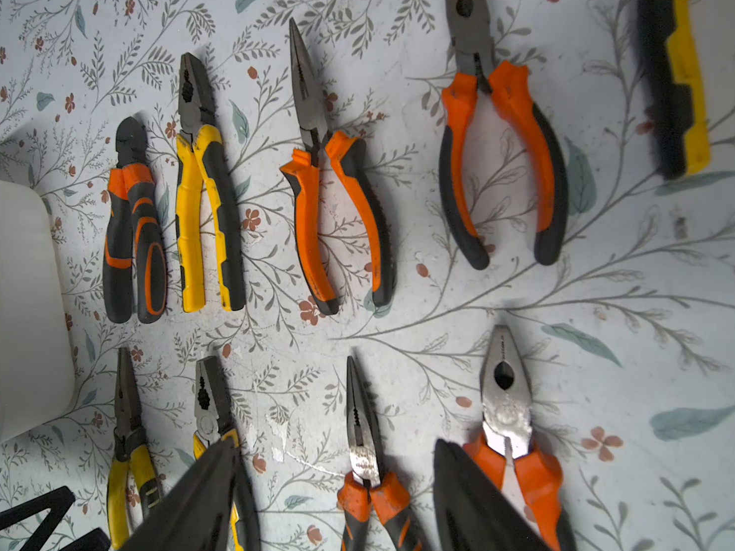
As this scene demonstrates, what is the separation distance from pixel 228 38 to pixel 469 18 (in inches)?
6.70

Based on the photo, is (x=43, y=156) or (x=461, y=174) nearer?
(x=461, y=174)

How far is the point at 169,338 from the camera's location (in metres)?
0.266

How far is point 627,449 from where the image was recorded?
171 mm

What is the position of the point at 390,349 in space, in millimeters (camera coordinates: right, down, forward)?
(13, 41, 206)

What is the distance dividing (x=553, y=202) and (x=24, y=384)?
41.9 cm

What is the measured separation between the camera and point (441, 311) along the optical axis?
0.195 metres

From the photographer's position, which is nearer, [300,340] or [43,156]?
[300,340]

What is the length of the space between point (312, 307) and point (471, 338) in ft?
0.327

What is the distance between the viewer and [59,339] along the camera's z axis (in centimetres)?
29.9

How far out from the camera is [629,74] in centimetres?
16.3

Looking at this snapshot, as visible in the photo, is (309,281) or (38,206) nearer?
(309,281)

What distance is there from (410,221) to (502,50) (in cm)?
9.3

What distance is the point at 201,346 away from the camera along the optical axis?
0.255 metres

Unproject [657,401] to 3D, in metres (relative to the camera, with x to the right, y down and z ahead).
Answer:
(0.131, 0.053, 0.166)

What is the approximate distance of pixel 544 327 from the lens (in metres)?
0.179

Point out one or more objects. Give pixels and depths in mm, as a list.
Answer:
- orange long-nosed pliers (365, 474): 200 mm

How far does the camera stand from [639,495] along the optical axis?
0.170 m
